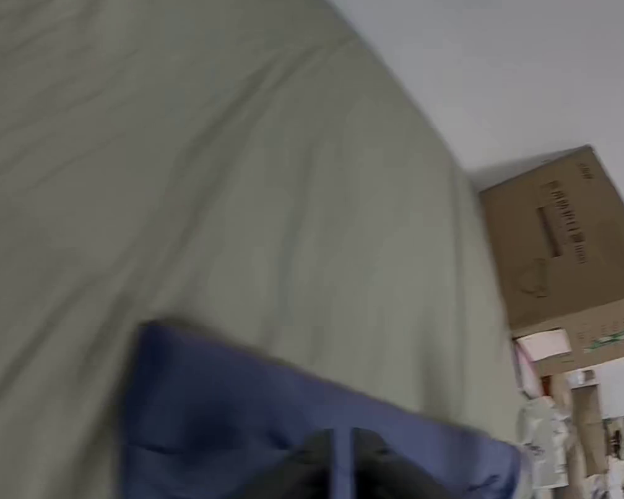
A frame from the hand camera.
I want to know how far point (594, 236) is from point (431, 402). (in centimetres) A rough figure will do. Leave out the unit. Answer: 88
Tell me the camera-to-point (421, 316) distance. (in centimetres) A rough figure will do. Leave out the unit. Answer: 46
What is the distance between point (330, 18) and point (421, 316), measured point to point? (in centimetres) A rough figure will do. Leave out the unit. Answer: 61
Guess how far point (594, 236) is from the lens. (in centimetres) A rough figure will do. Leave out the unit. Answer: 85
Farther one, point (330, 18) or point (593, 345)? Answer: point (593, 345)
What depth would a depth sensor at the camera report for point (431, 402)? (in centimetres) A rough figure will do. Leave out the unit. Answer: 40
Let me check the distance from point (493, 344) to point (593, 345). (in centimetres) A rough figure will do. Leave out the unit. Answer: 56
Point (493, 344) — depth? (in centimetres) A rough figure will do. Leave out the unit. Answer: 72
